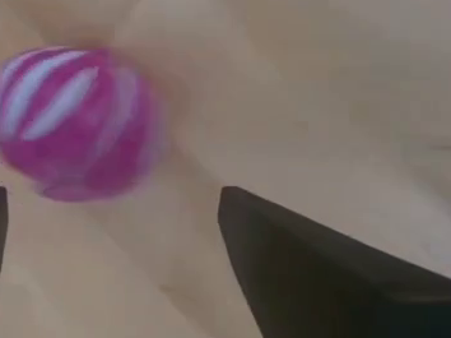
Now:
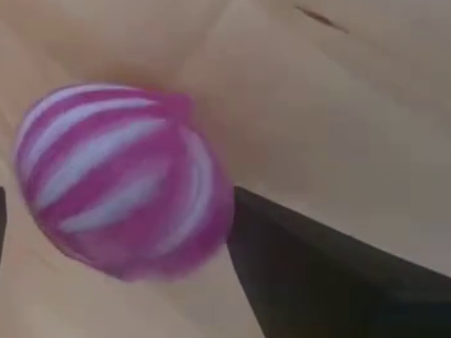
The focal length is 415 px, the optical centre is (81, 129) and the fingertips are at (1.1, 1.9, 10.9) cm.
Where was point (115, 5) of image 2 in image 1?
out of view
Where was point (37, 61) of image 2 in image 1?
[1, 13]
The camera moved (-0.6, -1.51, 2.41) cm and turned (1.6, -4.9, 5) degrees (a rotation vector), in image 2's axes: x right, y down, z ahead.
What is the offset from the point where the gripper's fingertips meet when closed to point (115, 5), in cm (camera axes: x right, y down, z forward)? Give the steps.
Match in image 1: out of view, so can't triangulate
Depth ≈ 11.7 cm
Right of the camera = (x - centre x) × depth / focal length = (115 - 81) × 11.7 / 415 = 1.0 cm
Down from the camera = (y - centre y) × depth / focal length = (5 - 129) × 11.7 / 415 = -3.5 cm
From the fingertips = (right, down, depth) - fingertips = (1.0, -3.5, 11.7) - (1.1, 1.9, 10.9) = (-0.1, -5.4, 0.8) cm
If I closed now, would that point be between the fingertips? no
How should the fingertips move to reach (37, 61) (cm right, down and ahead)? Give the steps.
Match in image 1: (1, 13)
Lens distortion: small
Corrected for the turn = (1, 13) rotated by (-1.6, 4.9, -5) degrees = (29, 33)
Shift in y = 33 - 61 = -28 px
Pixels from centre = 33 - 129 = -96 px
Depth = (focal length × move down - pixels from centre × move ahead) / shift = (415 × (-1.51) - (-96) × 2.41) / (-28) = (-626.65 - (-231.36)) / (-28) = -395.29 / (-28) = 14.1 cm
Right of the camera = (x - centre x) × depth / focal length = (37 - 81) × 14.1 / 415 = -1.5 cm
Down from the camera = (y - centre y) × depth / focal length = (61 - 129) × 14.1 / 415 = -2.3 cm
From the fingertips = (right, down, depth) - fingertips = (-1.5, -2.3, 14.1) - (1.1, 1.9, 10.9) = (-2.6, -4.2, 3.2) cm
If I closed now, would that point be between the fingertips? no
